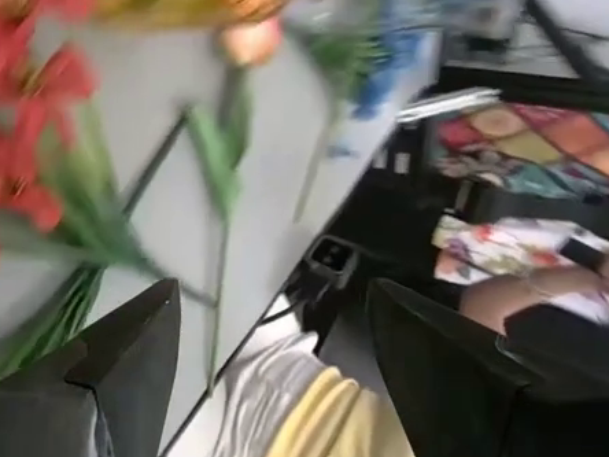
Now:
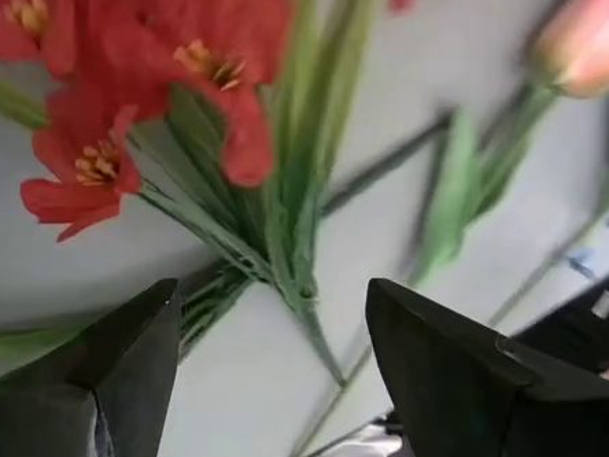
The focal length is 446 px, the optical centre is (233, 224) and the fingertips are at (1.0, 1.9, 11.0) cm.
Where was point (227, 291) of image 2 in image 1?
[88, 282]
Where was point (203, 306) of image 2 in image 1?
[78, 298]
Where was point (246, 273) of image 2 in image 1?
[95, 266]
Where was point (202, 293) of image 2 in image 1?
[73, 290]
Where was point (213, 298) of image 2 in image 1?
[82, 290]
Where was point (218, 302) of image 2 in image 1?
[86, 291]
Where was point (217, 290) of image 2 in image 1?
[83, 283]
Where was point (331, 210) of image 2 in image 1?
[131, 209]
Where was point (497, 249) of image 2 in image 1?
[274, 166]
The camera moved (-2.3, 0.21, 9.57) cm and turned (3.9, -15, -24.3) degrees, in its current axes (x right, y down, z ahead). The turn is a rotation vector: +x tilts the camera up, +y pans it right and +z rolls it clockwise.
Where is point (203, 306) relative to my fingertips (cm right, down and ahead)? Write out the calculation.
Match in image 1: (78, 298)
Lens distortion: small
Without the rotation = (78, 298) rotated by (-3.9, 15, 24.3) degrees = (175, 280)
Disparity in x = 175 - 203 = -28 px
Pixels from centre = 175 - 233 = -58 px
Depth = (focal length · move right - pixels from centre · move ahead) / disparity = (446 · (-2.3) - (-58) · 9.57) / (-28) = (-1025.8 - (-555.06)) / (-28) = -470.74 / (-28) = 16.8 cm
Right of the camera = (x - centre x) · depth / focal length = (203 - 233) · 16.8 / 446 = -1.1 cm
Down from the camera = (y - centre y) · depth / focal length = (306 - 224) · 16.8 / 446 = 3.1 cm
From the fingertips = (right, down, depth) - fingertips = (-1.1, 3.1, 16.8) - (1.0, 1.9, 11.0) = (-2.1, 1.2, 5.8) cm
Is that point where the fingertips would close? no
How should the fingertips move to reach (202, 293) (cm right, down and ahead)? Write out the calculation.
Match in image 1: (73, 290)
Lens distortion: small
Without the rotation = (73, 290) rotated by (-3.9, 15, 24.3) degrees = (174, 271)
Disparity in x = 174 - 202 = -28 px
Pixels from centre = 174 - 233 = -59 px
Depth = (focal length · move right - pixels from centre · move ahead) / disparity = (446 · (-2.3) - (-59) · 9.57) / (-28) = (-1025.8 - (-564.63)) / (-28) = -461.17 / (-28) = 16.5 cm
Right of the camera = (x - centre x) · depth / focal length = (202 - 233) · 16.5 / 446 = -1.1 cm
Down from the camera = (y - centre y) · depth / focal length = (293 - 224) · 16.5 / 446 = 2.6 cm
From the fingertips = (right, down, depth) - fingertips = (-1.1, 2.6, 16.5) - (1.0, 1.9, 11.0) = (-2.1, 0.7, 5.5) cm
Is that point where the fingertips would close? no
